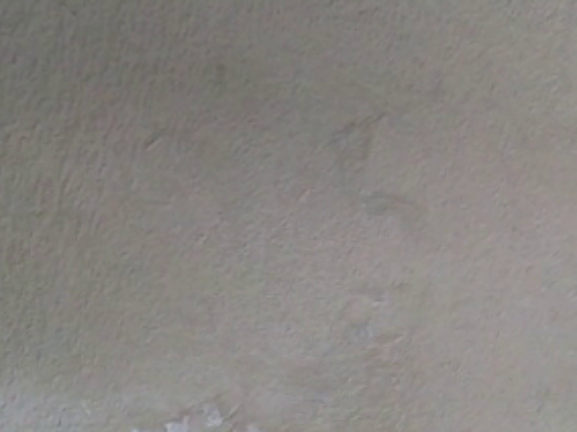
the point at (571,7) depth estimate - 6 in
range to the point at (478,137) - 6 in
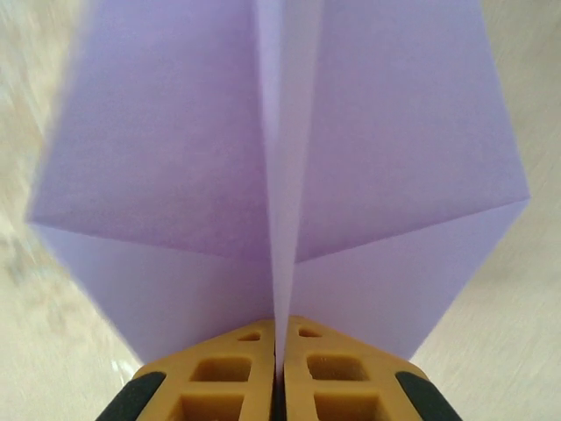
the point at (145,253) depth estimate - 5 in
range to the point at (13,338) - 5 in
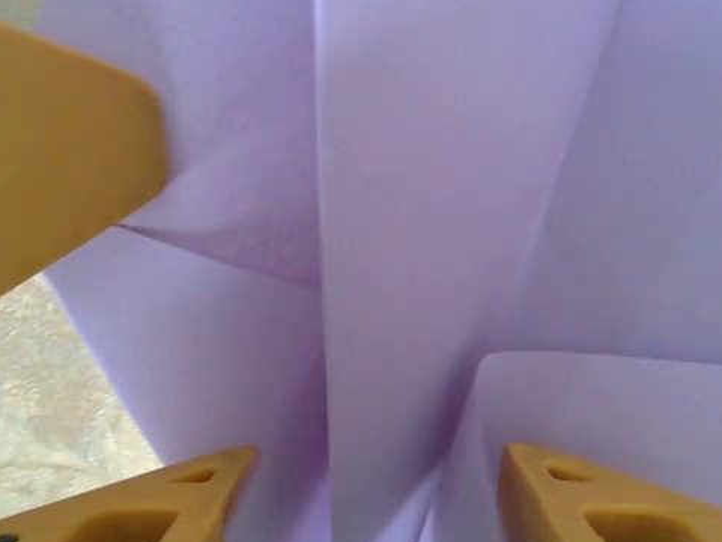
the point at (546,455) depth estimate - 3 in
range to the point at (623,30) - 3 in
